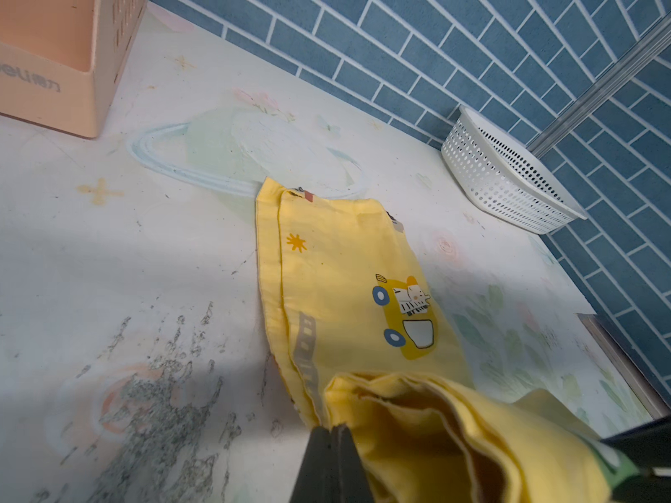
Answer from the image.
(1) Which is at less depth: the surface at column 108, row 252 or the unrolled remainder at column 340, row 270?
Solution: the surface at column 108, row 252
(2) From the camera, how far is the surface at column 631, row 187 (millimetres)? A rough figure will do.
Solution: 623 millimetres
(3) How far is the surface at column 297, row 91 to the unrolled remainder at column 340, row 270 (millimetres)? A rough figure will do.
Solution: 322 millimetres
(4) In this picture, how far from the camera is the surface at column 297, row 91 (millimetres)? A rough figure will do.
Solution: 446 millimetres
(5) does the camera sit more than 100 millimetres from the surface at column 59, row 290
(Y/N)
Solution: Y
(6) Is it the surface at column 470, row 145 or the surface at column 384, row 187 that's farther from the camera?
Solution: the surface at column 470, row 145
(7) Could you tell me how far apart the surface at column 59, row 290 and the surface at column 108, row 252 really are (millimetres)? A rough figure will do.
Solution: 31 millimetres
